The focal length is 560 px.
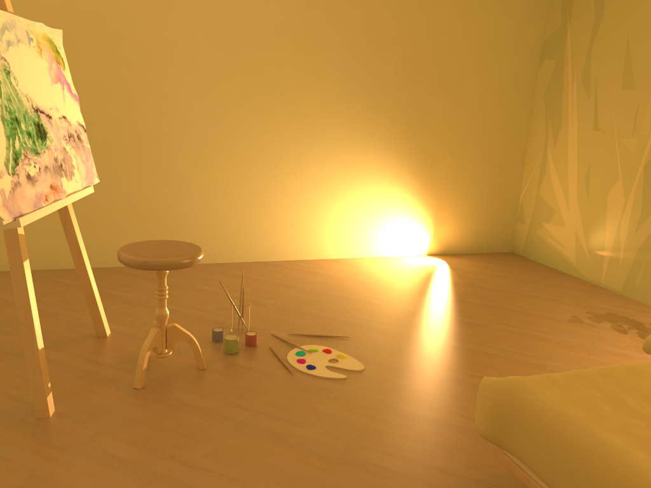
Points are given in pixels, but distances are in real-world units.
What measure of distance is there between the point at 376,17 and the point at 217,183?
5.53 ft

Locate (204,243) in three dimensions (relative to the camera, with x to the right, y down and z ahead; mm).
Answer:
(-882, -7, 4105)

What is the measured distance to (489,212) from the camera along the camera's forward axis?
4.91 meters

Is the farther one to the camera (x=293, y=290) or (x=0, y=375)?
(x=293, y=290)

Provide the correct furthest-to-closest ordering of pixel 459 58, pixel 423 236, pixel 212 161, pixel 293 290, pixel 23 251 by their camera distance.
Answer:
pixel 423 236
pixel 459 58
pixel 212 161
pixel 293 290
pixel 23 251

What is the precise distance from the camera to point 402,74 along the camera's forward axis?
14.2 ft

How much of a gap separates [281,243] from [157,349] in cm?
201

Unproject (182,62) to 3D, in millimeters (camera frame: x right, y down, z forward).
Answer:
(-956, -1210, 3758)

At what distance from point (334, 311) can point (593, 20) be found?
2.95 m

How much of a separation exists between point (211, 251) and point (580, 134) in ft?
9.65

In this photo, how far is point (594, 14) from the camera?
13.7 feet

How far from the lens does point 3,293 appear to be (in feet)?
10.8

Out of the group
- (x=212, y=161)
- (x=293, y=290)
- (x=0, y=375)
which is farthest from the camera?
(x=212, y=161)

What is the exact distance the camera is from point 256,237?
4.23 metres

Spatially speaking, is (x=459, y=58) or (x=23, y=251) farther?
(x=459, y=58)

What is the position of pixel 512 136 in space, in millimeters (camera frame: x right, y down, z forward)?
(1591, -913, 4807)

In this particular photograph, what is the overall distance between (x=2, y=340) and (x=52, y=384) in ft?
1.89

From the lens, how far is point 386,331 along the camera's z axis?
3074 mm

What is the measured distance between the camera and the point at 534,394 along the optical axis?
156 centimetres

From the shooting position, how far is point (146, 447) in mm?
1922

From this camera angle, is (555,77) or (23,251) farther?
(555,77)

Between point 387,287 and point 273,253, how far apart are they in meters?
0.97

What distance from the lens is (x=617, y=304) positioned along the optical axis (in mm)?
3784
